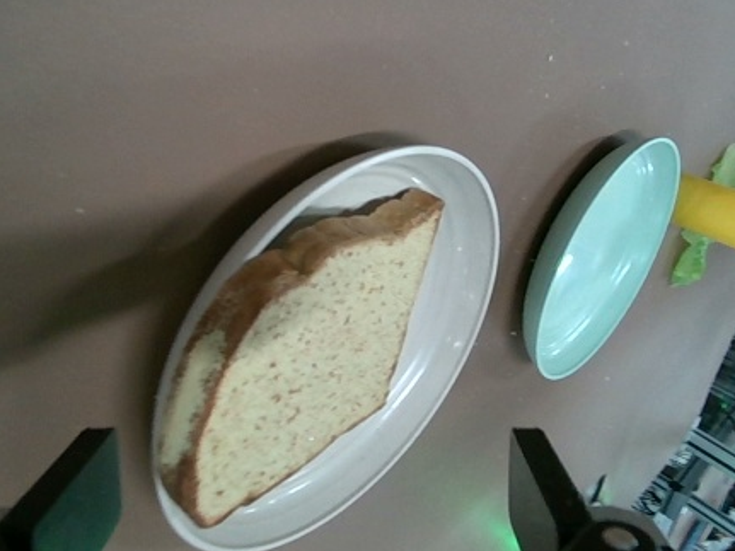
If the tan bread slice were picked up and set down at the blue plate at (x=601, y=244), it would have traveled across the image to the right.
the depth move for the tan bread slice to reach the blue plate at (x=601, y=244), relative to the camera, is farther
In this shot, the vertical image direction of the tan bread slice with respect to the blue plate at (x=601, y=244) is down.
